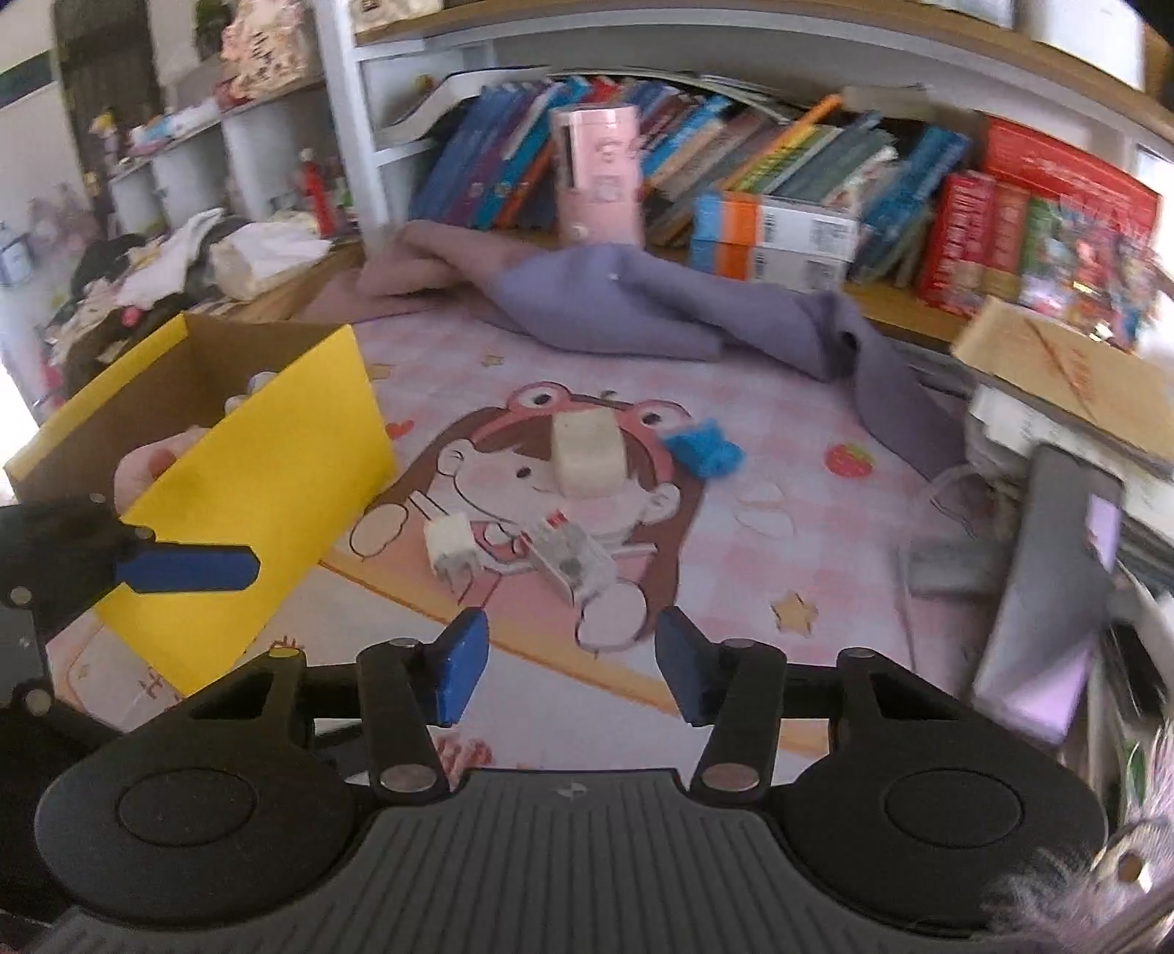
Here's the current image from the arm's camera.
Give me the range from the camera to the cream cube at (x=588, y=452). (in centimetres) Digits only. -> 32.9
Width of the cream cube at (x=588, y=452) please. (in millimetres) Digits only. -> 45
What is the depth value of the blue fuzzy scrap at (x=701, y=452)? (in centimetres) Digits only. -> 33.7
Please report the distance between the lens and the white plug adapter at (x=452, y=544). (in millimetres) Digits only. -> 291
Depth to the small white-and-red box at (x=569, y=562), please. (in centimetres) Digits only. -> 28.8
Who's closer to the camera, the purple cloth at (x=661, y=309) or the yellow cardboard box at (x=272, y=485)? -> yellow cardboard box
